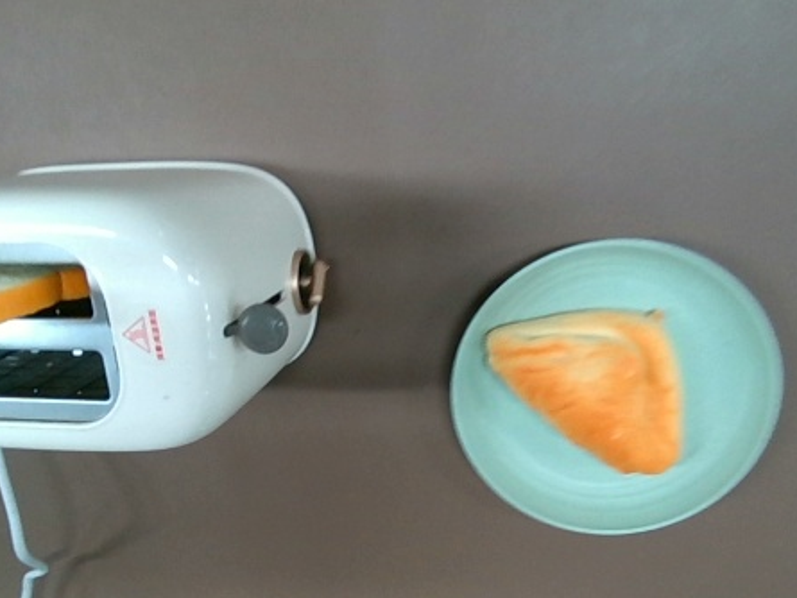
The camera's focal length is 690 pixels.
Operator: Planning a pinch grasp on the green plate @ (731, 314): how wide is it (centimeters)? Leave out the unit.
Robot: 20.9
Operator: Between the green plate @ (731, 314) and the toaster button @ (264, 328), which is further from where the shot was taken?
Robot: green plate
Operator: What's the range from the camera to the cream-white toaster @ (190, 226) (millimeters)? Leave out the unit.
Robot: 320
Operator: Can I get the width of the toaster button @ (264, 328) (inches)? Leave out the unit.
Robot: 1.0
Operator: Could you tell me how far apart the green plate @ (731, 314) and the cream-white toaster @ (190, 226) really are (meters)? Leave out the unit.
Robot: 0.317
